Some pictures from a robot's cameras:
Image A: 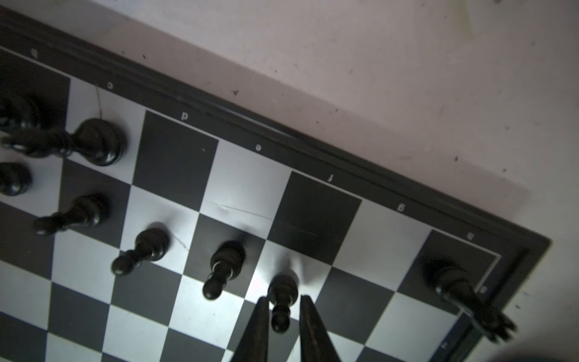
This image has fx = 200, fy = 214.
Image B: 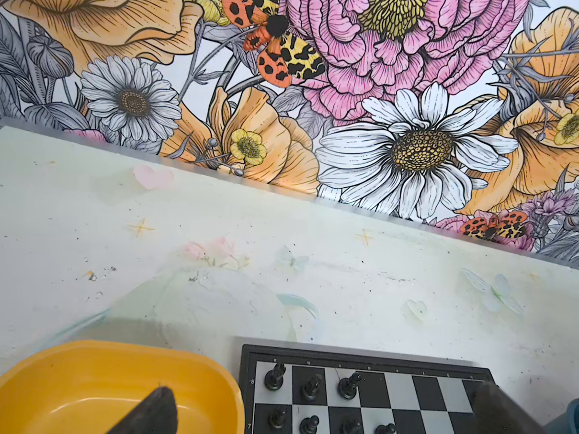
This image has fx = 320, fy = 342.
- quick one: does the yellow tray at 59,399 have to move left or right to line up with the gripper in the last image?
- Right
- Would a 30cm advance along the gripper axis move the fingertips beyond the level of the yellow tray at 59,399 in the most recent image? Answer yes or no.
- Yes
